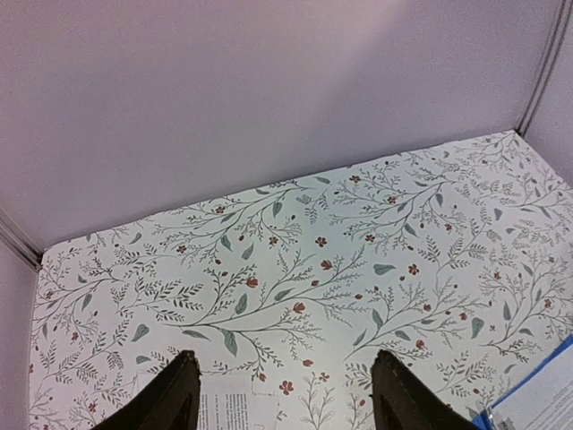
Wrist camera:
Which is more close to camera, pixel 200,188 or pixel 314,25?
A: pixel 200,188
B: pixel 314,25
B: pixel 314,25

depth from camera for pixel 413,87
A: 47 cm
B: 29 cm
A: 47 cm

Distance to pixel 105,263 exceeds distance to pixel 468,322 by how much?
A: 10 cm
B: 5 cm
A: 10 cm

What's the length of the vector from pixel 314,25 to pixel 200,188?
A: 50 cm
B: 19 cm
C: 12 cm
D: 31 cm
D: 31 cm

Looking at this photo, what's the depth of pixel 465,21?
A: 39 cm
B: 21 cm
A: 39 cm

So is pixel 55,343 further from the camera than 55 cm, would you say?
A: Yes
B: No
B: No

